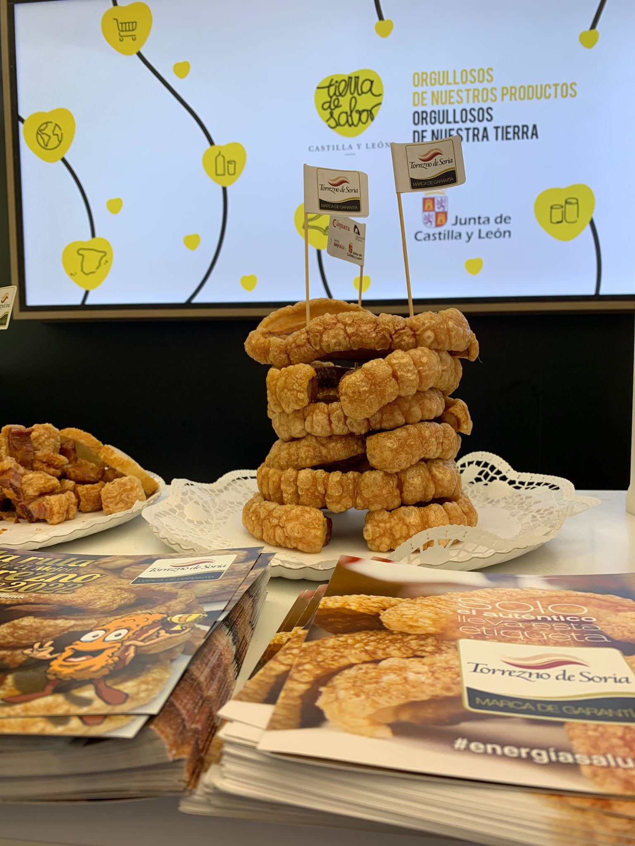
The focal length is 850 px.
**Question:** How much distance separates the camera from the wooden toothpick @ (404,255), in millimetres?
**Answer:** 697

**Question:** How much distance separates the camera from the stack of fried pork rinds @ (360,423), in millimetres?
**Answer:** 673

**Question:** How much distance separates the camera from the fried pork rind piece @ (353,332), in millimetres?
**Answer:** 666

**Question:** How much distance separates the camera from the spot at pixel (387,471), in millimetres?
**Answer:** 668

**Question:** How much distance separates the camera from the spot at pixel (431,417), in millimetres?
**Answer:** 682

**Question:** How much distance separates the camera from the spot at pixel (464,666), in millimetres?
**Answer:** 421

